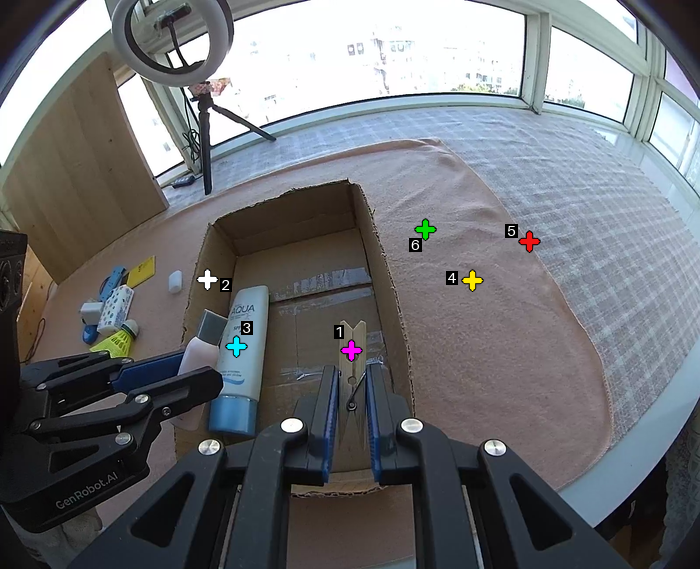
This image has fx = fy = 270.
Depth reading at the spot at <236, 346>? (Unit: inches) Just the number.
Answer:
8.4
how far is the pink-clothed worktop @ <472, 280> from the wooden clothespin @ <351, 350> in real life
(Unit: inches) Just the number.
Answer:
6.7
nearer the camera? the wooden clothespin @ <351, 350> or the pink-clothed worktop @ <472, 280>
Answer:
wooden clothespin
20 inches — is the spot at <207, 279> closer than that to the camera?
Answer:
Yes
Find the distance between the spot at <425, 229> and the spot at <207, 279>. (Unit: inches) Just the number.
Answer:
9.4
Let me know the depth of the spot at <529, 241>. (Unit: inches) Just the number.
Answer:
10.4
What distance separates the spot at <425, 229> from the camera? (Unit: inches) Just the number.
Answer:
11.4
